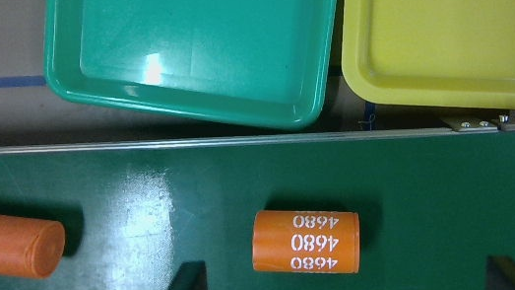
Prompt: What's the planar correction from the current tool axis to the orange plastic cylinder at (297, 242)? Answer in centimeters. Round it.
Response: It's 2 centimeters to the left and 7 centimeters down.

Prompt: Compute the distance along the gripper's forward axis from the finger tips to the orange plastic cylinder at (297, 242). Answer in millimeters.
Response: Approximately 178 millimeters.

